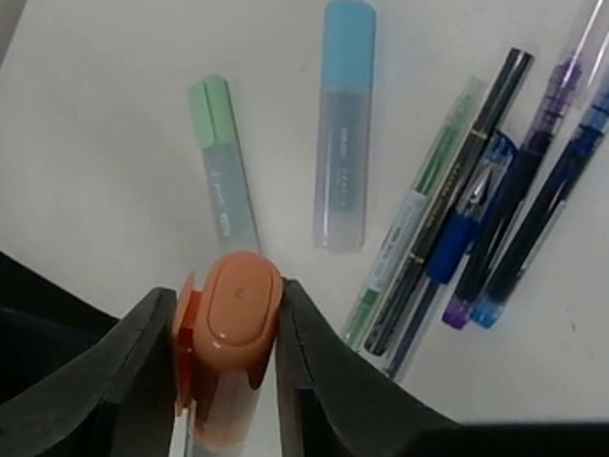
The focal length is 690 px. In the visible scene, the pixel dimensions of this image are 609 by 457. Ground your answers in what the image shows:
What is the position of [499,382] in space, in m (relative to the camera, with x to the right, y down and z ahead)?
(0.075, 0.060, 0.276)

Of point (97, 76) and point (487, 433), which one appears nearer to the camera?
point (487, 433)

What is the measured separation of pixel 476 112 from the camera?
0.945 feet

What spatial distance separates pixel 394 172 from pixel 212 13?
0.17 meters

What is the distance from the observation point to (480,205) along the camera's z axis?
0.919 ft

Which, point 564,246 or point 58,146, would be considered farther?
point 58,146

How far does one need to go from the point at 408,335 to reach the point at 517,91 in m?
0.11

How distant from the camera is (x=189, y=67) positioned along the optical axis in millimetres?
423

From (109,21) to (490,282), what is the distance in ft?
1.15

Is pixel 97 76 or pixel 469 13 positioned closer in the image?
pixel 469 13

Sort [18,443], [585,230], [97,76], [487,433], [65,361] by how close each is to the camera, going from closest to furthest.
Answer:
[487,433], [18,443], [65,361], [585,230], [97,76]

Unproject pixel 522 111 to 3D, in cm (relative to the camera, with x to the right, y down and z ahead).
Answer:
(8.5, -4.6, 27.6)

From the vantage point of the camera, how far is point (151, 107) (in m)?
0.45

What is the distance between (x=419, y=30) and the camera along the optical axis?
31.1 centimetres

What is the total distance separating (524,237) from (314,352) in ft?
0.60

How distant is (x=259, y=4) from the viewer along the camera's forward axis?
1.259ft

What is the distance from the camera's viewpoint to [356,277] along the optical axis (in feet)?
1.07

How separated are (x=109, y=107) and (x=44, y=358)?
34.1 centimetres

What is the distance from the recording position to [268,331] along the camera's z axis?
12.5 cm

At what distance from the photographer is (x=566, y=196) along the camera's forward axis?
0.26m

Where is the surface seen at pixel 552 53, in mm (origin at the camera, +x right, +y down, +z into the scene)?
(94, -67, 270)

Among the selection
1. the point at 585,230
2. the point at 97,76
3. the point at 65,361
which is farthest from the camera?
the point at 97,76

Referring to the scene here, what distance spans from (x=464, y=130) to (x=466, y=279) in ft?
0.20
